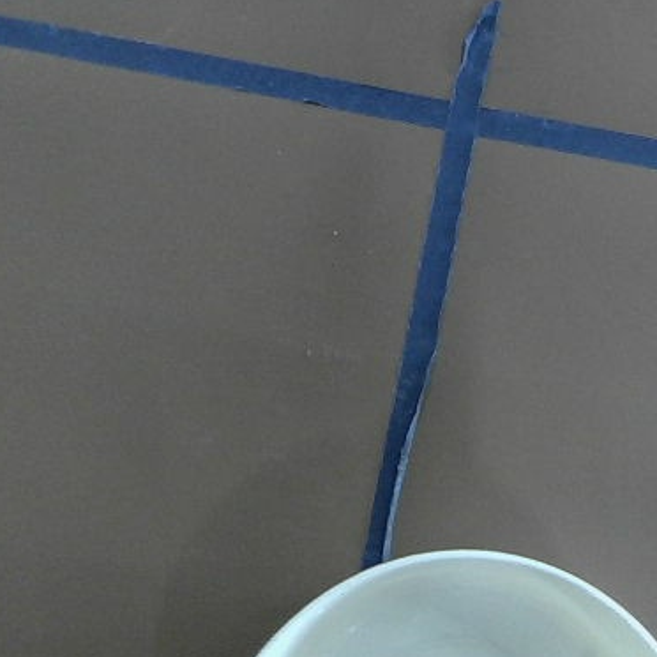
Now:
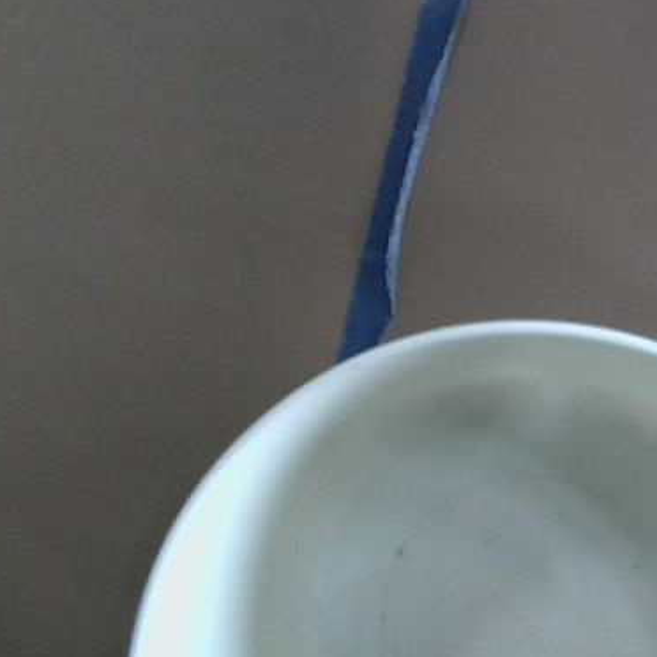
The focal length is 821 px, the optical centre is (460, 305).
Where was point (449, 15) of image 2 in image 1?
[418, 382]
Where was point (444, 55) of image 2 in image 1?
[415, 411]
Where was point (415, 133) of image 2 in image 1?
[398, 467]
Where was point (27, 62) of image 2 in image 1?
[102, 420]
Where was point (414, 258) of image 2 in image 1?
[400, 556]
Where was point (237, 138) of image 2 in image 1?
[267, 473]
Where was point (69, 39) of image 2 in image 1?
[136, 402]
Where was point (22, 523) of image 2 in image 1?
out of view
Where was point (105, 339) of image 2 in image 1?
[167, 631]
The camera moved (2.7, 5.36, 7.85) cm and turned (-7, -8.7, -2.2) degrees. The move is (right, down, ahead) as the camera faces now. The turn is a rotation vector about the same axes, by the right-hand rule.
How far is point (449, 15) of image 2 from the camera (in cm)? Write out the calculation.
Match in image 1: (418, 382)
Lens distortion: small
With the camera's turn undone = (418, 382) rotated by (7, 8.7, 2.2) degrees = (542, 282)
Disparity in y = 282 − 15 = 267 px
Pixels from centre = 282 − 305 = -23 px
Depth = (focal length × move down − pixels from centre × move ahead) / disparity = (821 × 5.36 − (-23) × 7.85) / 267 = (4400.56 − (-180.55)) / 267 = 4581.11 / 267 = 17.2 cm
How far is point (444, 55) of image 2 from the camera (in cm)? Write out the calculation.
Match in image 1: (415, 411)
Lens distortion: small
With the camera's turn undone = (415, 411) rotated by (7, 8.7, 2.2) degrees = (538, 311)
Disparity in y = 311 − 55 = 256 px
Pixels from centre = 311 − 305 = 6 px
Depth = (focal length × move down − pixels from centre × move ahead) / disparity = (821 × 5.36 − 6 × 7.85) / 256 = (4400.56 − 47.1) / 256 = 4353.46 / 256 = 17.0 cm
